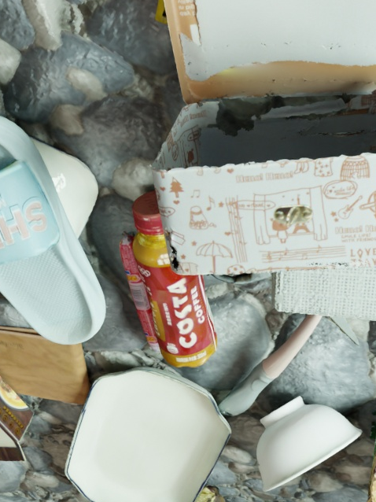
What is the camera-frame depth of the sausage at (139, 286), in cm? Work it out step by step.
Edge pixels: (124, 234), (156, 353)
Actual size parallel to the image plane ~ 11.9 cm
Size in pixels = sqrt((156 - 124)**2 + (353 - 234)**2) = 123 px
Focal length ~ 720 px
Distance = focal length * actual size / size in pixels = 720 * 11.9 / 123 = 69.7 cm
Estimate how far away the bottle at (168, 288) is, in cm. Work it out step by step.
Edge pixels: (147, 192), (195, 367)
Actual size parallel to the image plane ~ 16.4 cm
Size in pixels = sqrt((195 - 147)**2 + (367 - 192)**2) = 181 px
Distance = focal length * actual size / size in pixels = 720 * 16.4 / 181 = 65.2 cm
